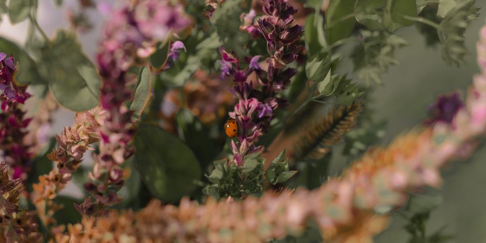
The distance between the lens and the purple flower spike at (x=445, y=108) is 25.4 centimeters.
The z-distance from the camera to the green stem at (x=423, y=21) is 20.8 centimeters.
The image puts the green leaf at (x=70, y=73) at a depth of 20.4 centimeters.
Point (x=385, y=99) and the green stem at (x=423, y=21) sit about 7.9 centimeters from each other.
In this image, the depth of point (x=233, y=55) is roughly 22.0 centimeters.
